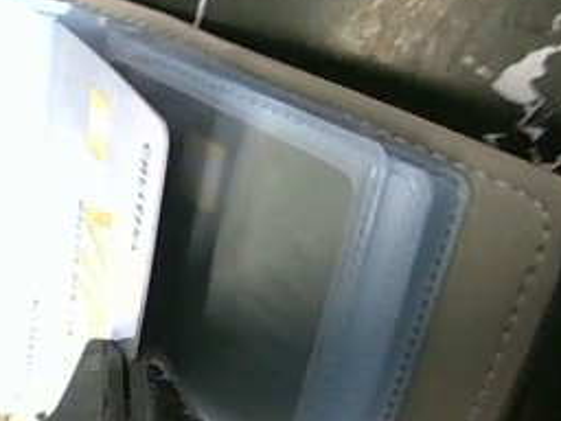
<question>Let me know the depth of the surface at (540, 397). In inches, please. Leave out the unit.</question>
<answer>4.5</answer>
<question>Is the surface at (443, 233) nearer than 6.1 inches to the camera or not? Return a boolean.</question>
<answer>true</answer>
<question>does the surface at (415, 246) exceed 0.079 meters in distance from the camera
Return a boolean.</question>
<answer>true</answer>
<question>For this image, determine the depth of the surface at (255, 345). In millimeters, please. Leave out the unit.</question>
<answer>133</answer>
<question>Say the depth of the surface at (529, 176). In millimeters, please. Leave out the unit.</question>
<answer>122</answer>
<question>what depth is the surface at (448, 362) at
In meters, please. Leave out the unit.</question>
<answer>0.124</answer>
